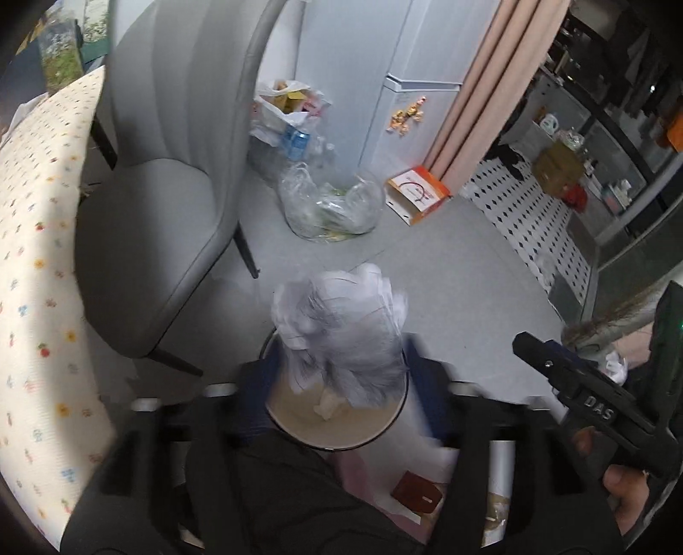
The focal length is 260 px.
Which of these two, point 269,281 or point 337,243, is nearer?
point 269,281

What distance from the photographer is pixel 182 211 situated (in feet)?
1.44

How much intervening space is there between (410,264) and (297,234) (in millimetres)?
458

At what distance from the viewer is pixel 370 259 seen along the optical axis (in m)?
1.00

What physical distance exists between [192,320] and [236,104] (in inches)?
27.59

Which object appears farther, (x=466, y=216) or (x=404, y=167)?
(x=466, y=216)

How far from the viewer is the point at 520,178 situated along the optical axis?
167.0cm

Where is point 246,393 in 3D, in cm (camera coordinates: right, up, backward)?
(-3.1, -4.0, -7.7)

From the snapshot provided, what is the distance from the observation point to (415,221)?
43.86 inches

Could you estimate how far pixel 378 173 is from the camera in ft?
3.27

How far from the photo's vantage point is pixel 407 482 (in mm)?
607

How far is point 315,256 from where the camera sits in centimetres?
96.0

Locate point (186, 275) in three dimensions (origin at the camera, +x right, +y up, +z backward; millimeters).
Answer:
(-263, -3, -390)

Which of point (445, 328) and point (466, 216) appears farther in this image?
point (466, 216)

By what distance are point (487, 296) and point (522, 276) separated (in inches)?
13.27

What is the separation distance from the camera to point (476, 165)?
3.421 feet

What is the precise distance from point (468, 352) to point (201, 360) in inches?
37.41
